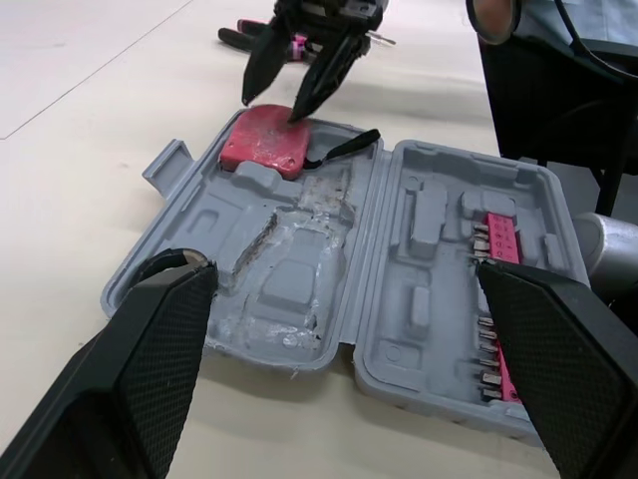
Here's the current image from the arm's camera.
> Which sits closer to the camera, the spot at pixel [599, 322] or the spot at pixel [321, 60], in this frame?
The spot at pixel [599, 322]
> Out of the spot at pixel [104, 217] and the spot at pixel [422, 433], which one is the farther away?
The spot at pixel [104, 217]
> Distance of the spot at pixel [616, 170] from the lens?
About 88.3 cm
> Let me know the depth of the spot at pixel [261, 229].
About 23.8 cm
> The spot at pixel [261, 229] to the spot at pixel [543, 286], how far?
About 18.1 cm
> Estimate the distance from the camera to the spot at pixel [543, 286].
About 7.4 cm
